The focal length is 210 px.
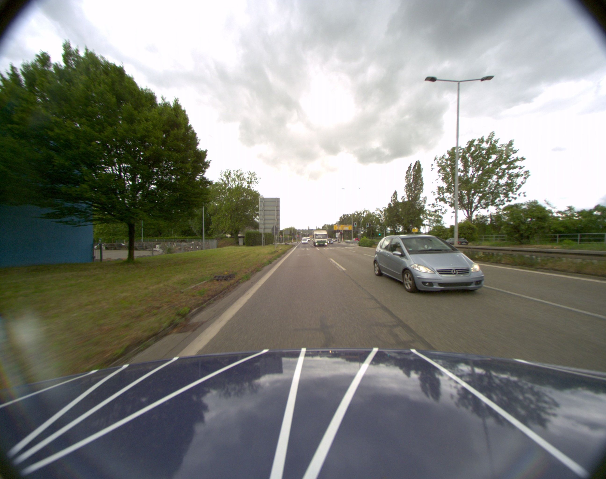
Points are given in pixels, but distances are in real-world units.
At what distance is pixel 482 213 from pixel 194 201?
5970cm

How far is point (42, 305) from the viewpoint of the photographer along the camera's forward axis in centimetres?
499

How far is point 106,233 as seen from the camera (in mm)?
59789

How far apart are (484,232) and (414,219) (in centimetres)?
1536

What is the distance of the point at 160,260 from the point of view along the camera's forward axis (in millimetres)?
14371

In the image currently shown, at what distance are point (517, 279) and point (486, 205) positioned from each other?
41505mm

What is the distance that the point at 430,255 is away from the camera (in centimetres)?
654

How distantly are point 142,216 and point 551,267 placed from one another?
17.0m

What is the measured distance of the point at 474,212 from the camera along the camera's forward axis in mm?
41641

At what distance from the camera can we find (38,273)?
998 cm

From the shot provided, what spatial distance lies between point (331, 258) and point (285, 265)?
4.48 meters

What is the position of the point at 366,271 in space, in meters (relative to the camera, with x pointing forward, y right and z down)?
(9.61, 2.82, 1.35)

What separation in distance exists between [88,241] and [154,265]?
7007mm

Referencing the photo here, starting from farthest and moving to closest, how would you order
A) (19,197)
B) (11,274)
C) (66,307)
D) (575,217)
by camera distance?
(575,217) → (11,274) → (19,197) → (66,307)

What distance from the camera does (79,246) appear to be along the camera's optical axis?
14.2 metres

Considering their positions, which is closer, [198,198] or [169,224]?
[198,198]

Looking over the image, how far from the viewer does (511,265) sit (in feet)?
31.1

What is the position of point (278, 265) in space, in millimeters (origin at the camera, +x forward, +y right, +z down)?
(13219, -1592, 1478)

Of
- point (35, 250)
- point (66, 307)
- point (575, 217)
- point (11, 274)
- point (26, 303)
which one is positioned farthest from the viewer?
point (575, 217)

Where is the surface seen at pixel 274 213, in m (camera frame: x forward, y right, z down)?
(34.02, -4.77, -4.48)

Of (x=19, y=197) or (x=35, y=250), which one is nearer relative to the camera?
(x=19, y=197)

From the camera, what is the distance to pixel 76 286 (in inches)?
271

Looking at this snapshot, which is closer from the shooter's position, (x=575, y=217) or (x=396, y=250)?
(x=396, y=250)
